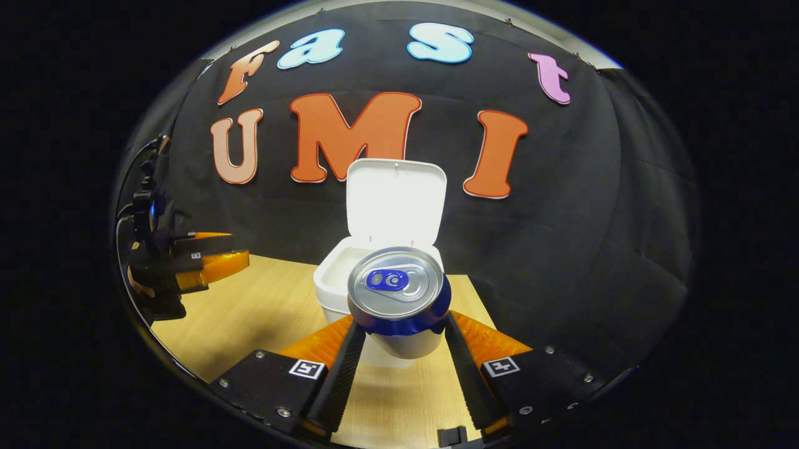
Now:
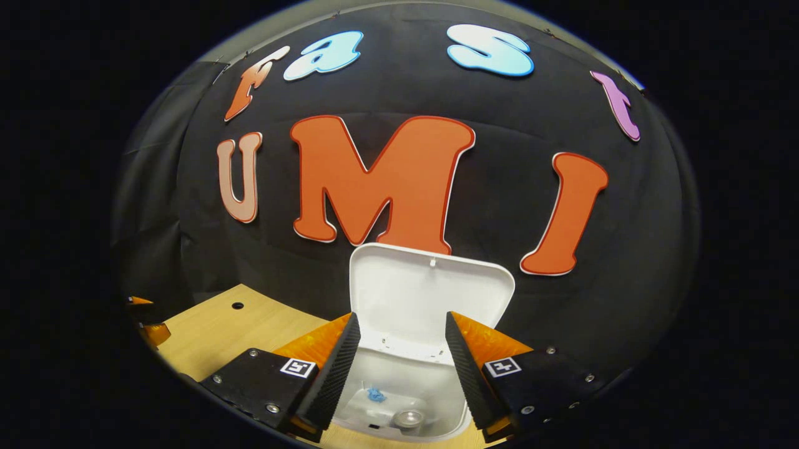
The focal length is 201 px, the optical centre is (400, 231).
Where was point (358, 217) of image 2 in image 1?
[344, 158]
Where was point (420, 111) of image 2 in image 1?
[386, 89]
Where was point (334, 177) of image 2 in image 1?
[325, 133]
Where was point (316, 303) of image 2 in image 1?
[308, 242]
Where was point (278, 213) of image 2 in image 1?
[274, 168]
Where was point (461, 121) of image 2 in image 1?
[413, 94]
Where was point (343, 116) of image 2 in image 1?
[332, 94]
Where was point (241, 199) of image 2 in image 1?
[239, 164]
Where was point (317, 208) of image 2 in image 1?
[311, 157]
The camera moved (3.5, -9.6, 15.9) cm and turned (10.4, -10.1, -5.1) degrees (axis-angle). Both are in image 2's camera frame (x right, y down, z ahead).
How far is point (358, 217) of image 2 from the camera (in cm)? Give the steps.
In image 1: (344, 158)
Lens distortion: too large to triangulate
Estimated depth: about 36.5 cm
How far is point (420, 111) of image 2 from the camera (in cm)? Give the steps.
In image 1: (386, 89)
Lens distortion: too large to triangulate
Estimated depth: about 26.8 cm
